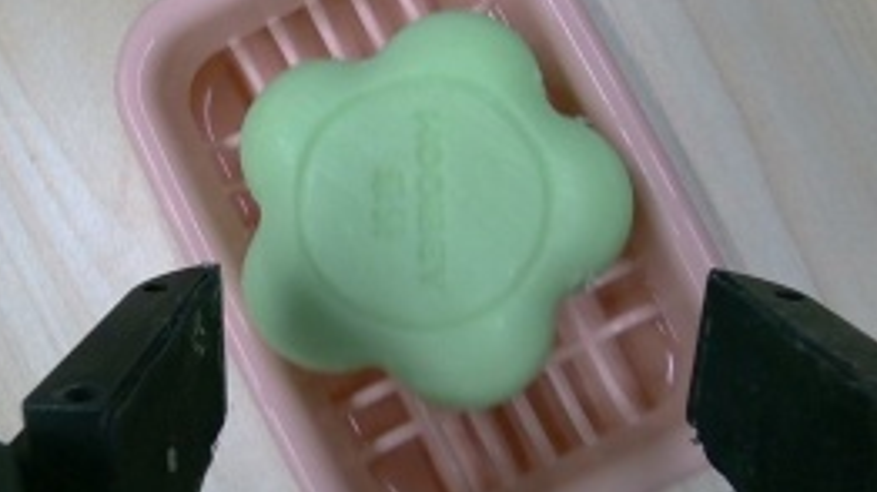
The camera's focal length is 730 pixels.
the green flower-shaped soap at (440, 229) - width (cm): 6.1
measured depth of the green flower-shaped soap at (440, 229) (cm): 11.1
